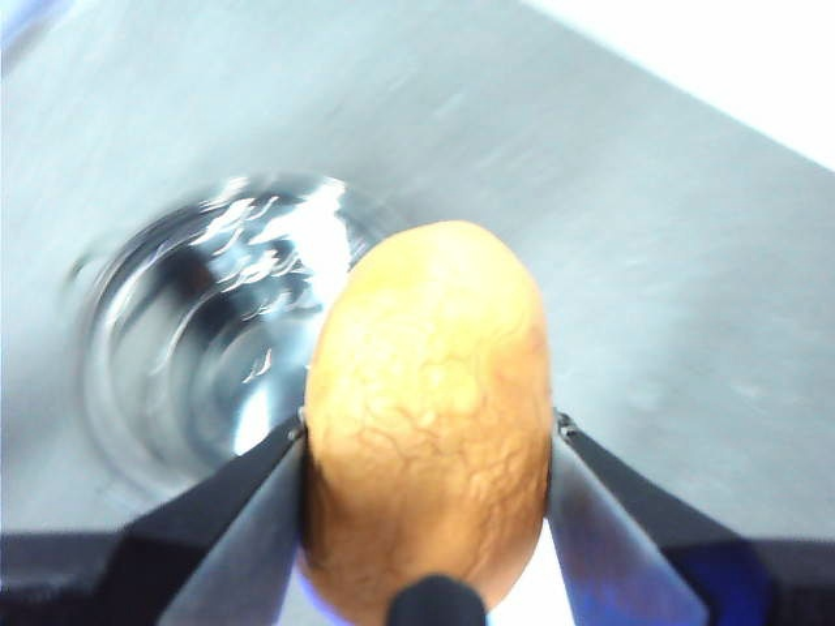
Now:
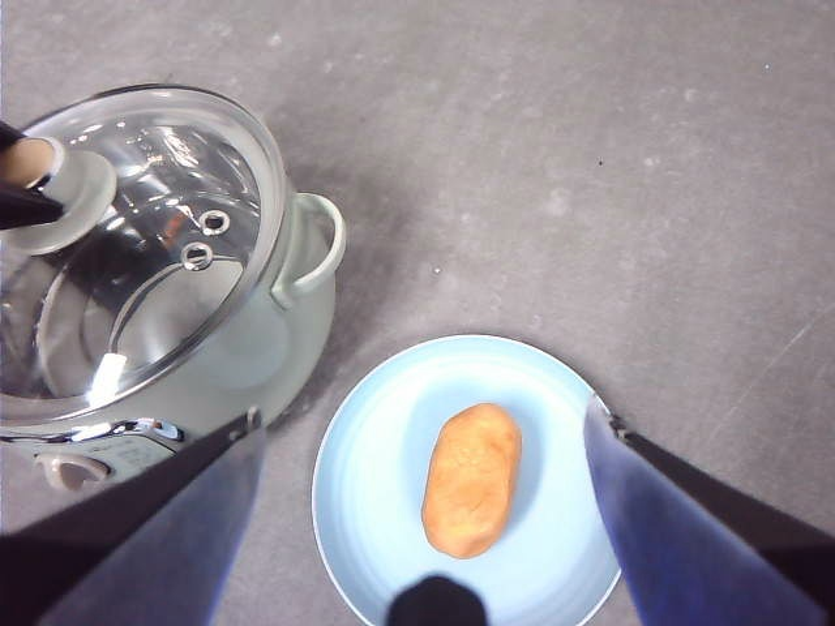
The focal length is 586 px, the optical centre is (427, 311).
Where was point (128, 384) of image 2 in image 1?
hidden
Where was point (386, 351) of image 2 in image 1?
hidden
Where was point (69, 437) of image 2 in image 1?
hidden
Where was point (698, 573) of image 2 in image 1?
on the gripper
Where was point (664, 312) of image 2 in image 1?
hidden
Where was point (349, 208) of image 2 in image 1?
hidden
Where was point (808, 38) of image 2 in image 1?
out of view
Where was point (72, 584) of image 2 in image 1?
on the gripper
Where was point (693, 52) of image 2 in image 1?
out of view
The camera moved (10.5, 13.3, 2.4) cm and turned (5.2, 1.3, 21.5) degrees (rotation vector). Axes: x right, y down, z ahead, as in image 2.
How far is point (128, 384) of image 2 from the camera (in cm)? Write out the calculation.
Same point in image 1: hidden, so can't triangulate
Depth by eye ≈ 30.5 cm
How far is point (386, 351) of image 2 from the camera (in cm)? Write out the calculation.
Same point in image 1: hidden, so can't triangulate
Depth by eye ≈ 44.4 cm
